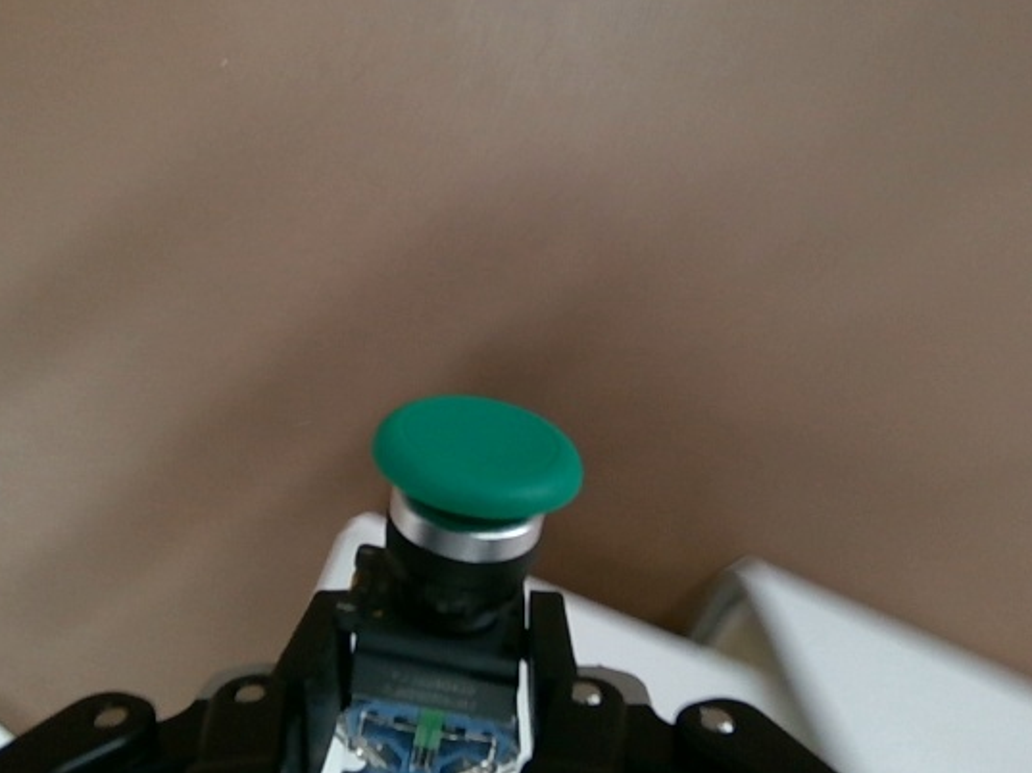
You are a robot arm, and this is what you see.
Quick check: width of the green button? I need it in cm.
3.8

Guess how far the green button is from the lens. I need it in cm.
13.3

